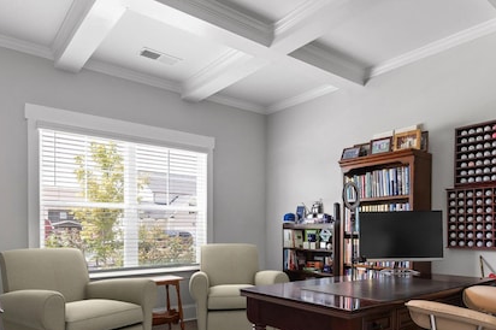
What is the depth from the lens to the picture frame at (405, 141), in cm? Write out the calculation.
Opposite edges: (393, 140), (421, 140)
Real size across the line of sight ≈ 26.2 cm
Size in pixels = 421 - 393 = 28 px
Focal length ≈ 410 px
Depth = focal length · real size / size in pixels = 410 · 26.2 / 28 = 383.6 cm
